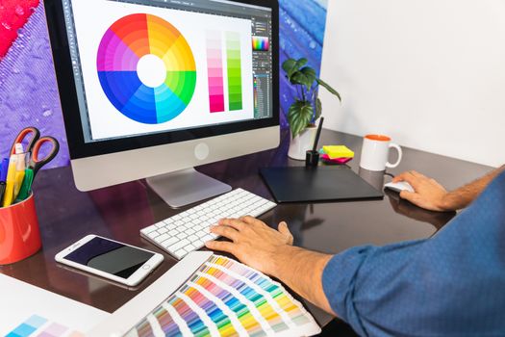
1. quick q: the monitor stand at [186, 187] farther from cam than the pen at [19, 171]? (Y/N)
Y.
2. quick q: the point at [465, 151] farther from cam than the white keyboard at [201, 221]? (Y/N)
Y.
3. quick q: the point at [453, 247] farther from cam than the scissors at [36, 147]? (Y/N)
N.
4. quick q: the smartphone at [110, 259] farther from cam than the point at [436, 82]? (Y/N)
N.
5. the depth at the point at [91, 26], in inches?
27.1 in or so.
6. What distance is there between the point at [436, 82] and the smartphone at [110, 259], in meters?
I'd say 1.037 m.
